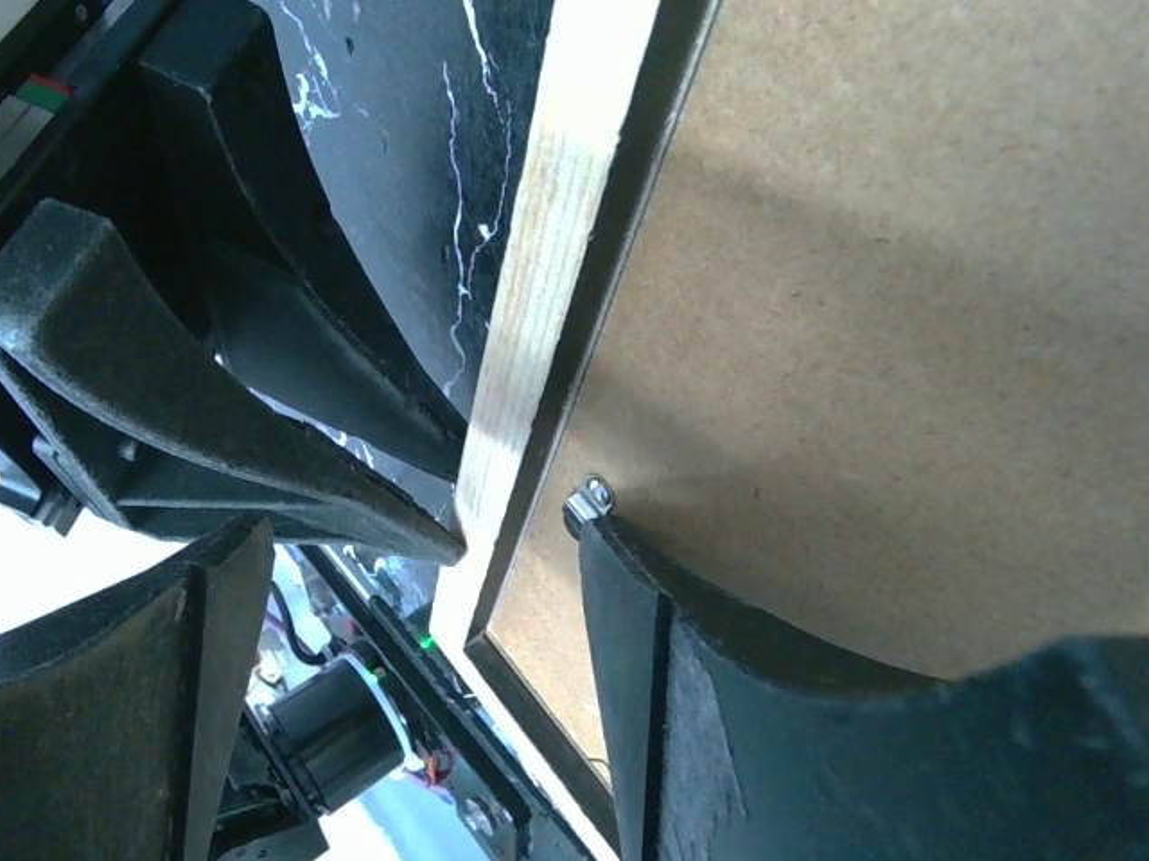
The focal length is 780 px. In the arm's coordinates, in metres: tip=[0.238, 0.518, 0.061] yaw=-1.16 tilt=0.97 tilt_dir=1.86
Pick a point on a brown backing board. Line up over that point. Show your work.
Brown backing board: at (896, 417)
Going straight down, the gripper lands at: (542, 464)
Gap right in the picture: about 0.056 m
Gap up in the picture: about 0.055 m
Picture right, in the arm's axes = (cos(yaw), sin(yaw)) = (cos(-1.16), sin(-1.16)) = (0.399, -0.917)
Picture up, in the arm's axes = (-sin(yaw), cos(yaw)) = (0.917, 0.399)
Move = gap right * picture right + gap up * picture up = 0.056 * (0.399, -0.917) + 0.055 * (0.917, 0.399) = (0.073, -0.029) m
Target = tip + move = (0.238, 0.518) + (0.073, -0.029) = (0.311, 0.489) m
Length of the move = sqrt(0.073^2 + (-0.029)^2) = 0.079 m
Lined up already (within 0.02 m)? 0.079 >= 0.02, so no
